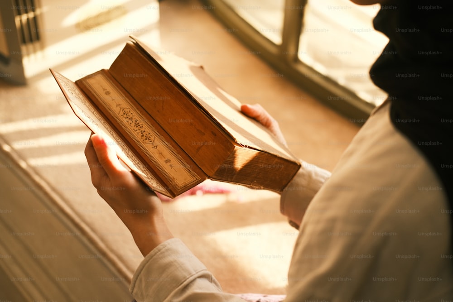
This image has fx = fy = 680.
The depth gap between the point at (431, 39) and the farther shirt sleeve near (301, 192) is 11.4 in.
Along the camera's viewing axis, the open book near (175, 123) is 30.5 in out.
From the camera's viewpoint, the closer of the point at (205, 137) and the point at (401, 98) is the point at (401, 98).
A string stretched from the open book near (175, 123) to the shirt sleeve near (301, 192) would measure 7.5 in.
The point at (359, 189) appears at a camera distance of 23.2 in.
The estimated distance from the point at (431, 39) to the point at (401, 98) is 2.2 in.
